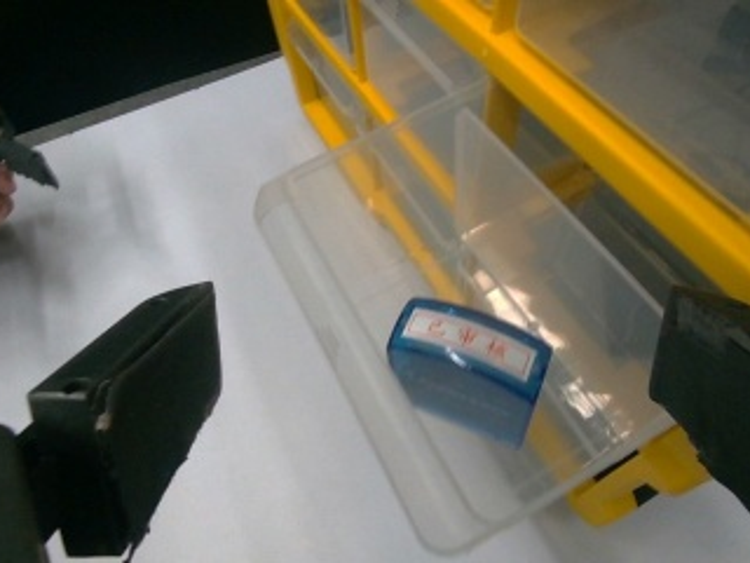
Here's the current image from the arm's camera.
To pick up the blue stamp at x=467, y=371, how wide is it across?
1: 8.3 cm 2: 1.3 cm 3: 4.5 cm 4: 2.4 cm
3
